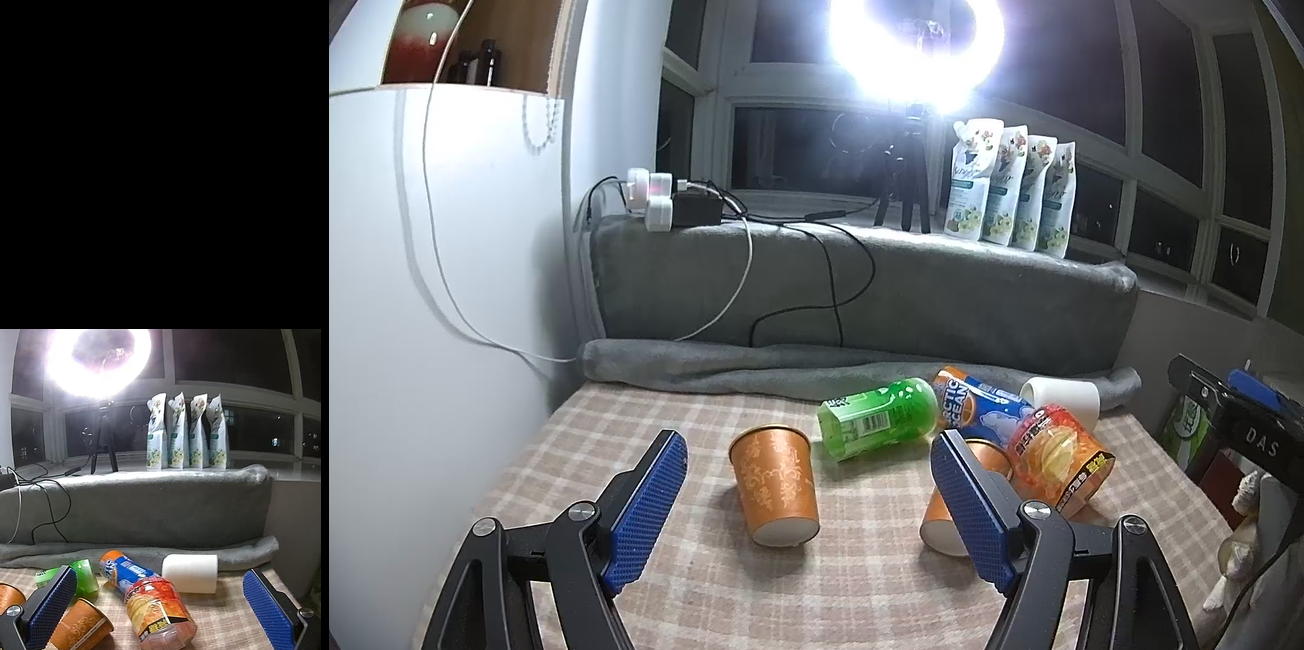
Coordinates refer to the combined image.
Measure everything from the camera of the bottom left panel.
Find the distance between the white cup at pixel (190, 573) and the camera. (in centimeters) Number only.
32.9
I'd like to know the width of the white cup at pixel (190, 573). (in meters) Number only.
0.097
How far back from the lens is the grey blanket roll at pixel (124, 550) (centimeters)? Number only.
41.7
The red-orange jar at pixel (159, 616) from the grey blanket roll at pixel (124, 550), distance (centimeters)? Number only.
21.4
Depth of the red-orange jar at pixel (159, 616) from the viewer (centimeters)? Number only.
22.0
